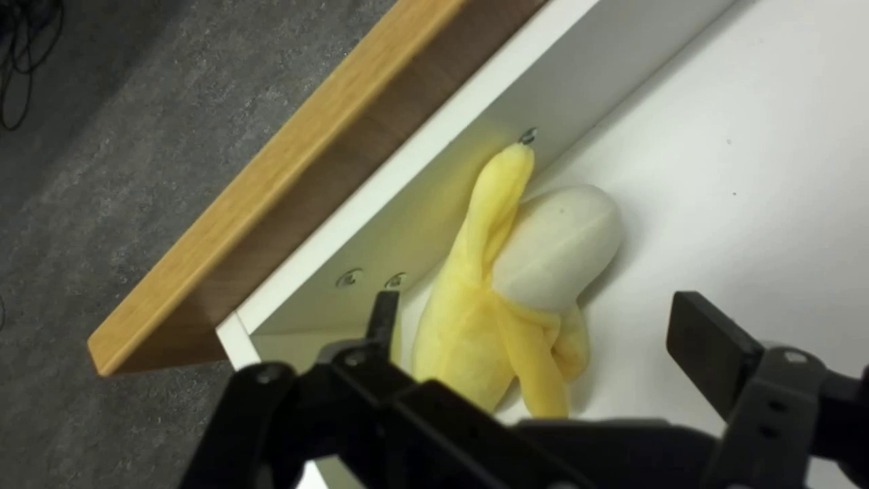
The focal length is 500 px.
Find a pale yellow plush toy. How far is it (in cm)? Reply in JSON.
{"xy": [468, 327], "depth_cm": 20.4}
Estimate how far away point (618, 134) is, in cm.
24.0
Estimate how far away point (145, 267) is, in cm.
140.4
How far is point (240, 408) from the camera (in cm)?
9.8
